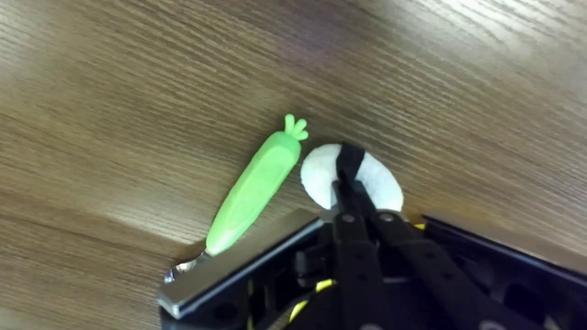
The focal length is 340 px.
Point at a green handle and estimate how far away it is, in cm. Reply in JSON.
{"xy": [254, 190], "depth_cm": 18.5}
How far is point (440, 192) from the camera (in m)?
0.20
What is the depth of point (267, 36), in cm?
16.8
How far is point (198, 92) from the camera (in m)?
0.18
